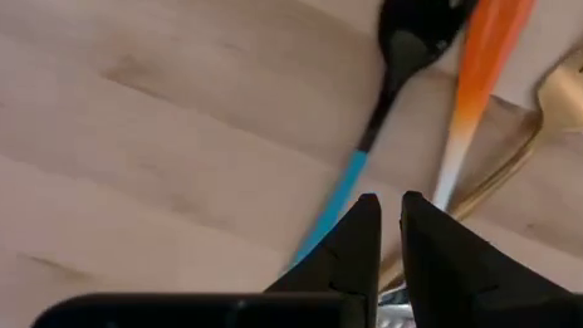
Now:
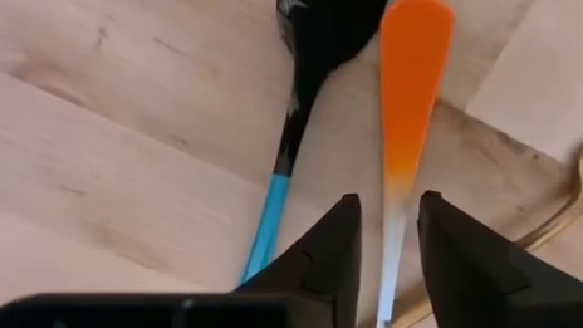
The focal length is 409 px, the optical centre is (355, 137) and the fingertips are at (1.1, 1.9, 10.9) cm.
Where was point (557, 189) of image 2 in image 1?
[523, 123]
